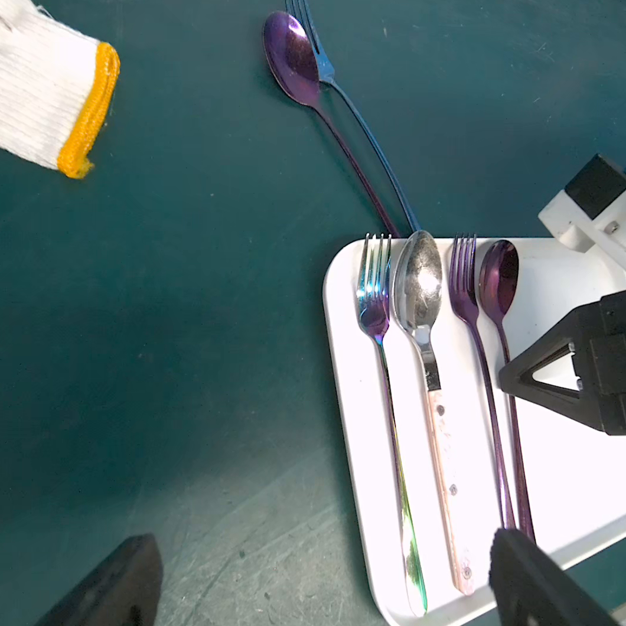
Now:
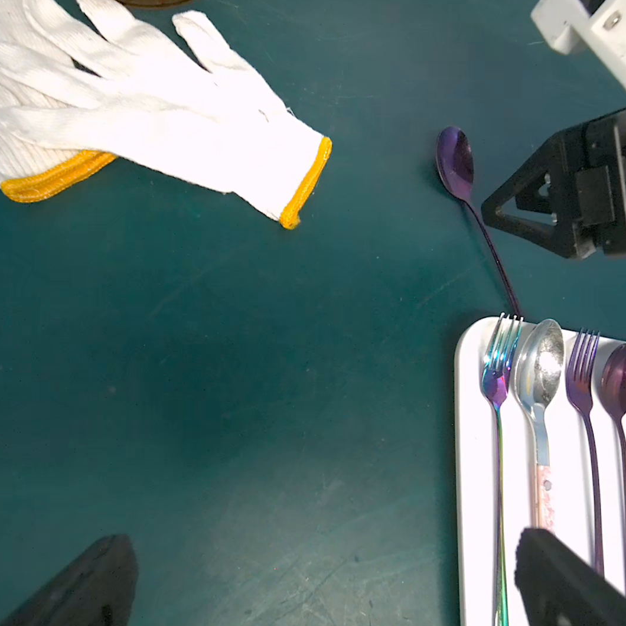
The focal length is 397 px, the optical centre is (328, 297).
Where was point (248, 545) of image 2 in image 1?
hidden
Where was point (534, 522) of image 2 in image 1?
[432, 449]
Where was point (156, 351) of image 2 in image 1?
out of view
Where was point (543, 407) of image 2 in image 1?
[428, 328]
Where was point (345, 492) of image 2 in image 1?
[214, 485]
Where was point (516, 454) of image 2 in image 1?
[406, 384]
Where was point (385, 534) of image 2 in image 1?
[271, 514]
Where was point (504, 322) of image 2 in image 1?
[372, 244]
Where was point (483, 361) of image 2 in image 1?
[357, 295]
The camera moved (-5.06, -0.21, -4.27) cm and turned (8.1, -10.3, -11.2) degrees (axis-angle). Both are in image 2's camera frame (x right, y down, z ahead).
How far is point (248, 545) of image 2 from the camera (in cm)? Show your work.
In image 1: hidden, so can't triangulate
Depth by eye ≈ 21.4 cm
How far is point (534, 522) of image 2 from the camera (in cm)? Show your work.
In image 1: (432, 449)
Lens distortion: small, but non-square pixels can throw off triangulation
Depth by eye ≈ 26.0 cm
